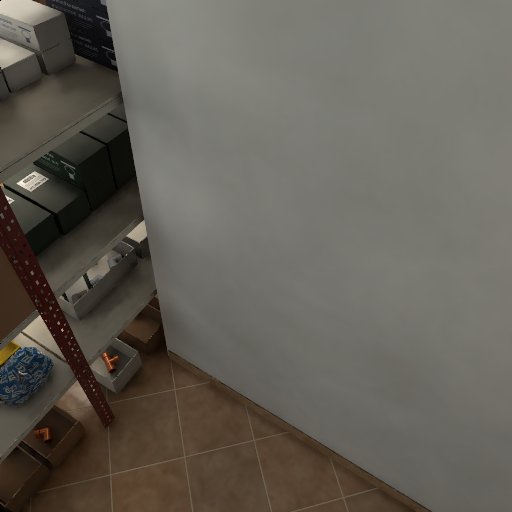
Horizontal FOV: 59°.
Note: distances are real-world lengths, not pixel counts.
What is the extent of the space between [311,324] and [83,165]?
79.7 cm

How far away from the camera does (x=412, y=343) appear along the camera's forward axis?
3.681 feet

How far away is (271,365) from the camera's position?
1.624 meters

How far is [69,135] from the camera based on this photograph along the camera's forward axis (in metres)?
1.008

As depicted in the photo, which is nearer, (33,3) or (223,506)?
(33,3)

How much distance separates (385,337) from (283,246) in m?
0.357

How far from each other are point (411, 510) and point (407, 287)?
4.161 ft

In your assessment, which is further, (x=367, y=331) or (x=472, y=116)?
(x=367, y=331)

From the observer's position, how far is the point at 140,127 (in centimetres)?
112.1

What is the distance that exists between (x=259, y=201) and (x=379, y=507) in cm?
143.1

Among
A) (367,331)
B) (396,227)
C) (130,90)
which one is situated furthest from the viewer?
(367,331)

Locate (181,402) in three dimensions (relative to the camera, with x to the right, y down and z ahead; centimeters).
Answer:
(-33.3, 65.5, 200.2)

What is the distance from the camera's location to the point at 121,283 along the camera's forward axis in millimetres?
1745

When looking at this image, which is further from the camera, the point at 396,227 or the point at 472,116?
the point at 396,227

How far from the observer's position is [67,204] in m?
1.285

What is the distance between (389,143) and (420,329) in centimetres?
49.4

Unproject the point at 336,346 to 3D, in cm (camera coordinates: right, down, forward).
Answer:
(23.6, 26.5, 131.4)

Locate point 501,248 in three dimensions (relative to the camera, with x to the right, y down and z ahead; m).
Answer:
(0.445, -0.014, 0.812)

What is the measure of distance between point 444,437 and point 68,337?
1166 millimetres

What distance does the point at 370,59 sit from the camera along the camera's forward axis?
71.1 centimetres

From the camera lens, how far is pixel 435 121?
722mm

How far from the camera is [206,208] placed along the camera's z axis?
1.201m

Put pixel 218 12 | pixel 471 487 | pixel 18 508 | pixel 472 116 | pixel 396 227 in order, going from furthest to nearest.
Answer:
pixel 18 508 > pixel 471 487 > pixel 396 227 > pixel 218 12 > pixel 472 116
